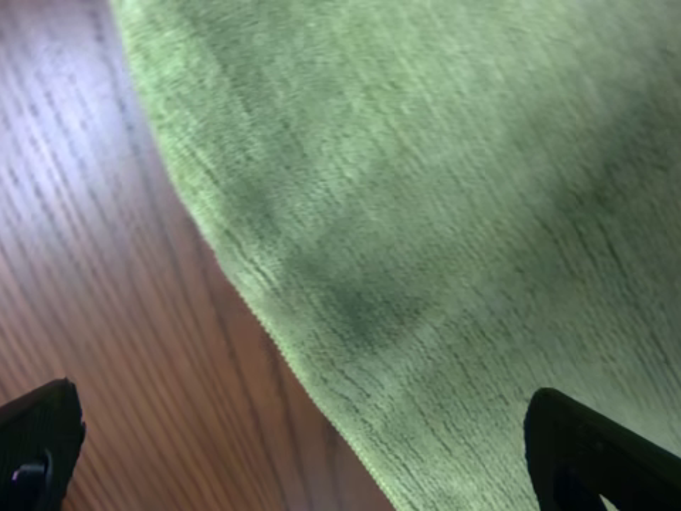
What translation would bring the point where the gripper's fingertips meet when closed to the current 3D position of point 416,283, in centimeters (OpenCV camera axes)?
(3.7, -2.4, 8.2)

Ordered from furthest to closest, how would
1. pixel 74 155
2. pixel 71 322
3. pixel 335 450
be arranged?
1. pixel 335 450
2. pixel 71 322
3. pixel 74 155

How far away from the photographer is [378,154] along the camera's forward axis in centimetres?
15.9

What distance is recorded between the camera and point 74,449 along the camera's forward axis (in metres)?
0.088

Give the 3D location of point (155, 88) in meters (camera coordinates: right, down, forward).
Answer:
(-0.056, -0.050, 0.133)

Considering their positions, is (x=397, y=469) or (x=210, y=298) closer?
(x=210, y=298)

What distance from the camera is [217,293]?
17.7 cm

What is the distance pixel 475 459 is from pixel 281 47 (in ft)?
0.602

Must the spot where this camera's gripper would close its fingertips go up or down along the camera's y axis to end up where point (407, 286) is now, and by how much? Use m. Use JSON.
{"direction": "up", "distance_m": 0.023}

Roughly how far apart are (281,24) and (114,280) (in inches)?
4.41

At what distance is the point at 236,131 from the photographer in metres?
0.144

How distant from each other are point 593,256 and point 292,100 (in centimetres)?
12.5

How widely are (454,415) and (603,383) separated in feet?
0.202

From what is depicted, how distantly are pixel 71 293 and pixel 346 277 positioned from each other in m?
0.109

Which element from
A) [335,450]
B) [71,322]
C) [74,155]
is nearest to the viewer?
[74,155]

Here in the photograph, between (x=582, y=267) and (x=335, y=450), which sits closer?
(x=582, y=267)

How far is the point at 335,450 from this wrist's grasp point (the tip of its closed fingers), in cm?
12.1

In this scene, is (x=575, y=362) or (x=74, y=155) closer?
(x=74, y=155)

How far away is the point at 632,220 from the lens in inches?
6.93

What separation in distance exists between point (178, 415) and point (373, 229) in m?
0.116

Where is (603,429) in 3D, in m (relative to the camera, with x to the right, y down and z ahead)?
(0.043, 0.028, 0.079)

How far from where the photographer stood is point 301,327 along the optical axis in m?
0.176

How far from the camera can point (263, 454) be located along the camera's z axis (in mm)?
202

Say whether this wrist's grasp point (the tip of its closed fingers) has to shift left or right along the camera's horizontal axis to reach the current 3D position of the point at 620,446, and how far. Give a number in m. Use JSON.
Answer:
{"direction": "right", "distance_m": 0.051}

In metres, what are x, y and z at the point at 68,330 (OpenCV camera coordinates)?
(-0.111, 0.030, 0.178)

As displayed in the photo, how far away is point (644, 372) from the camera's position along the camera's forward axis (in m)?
0.197

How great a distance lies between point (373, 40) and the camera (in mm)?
147
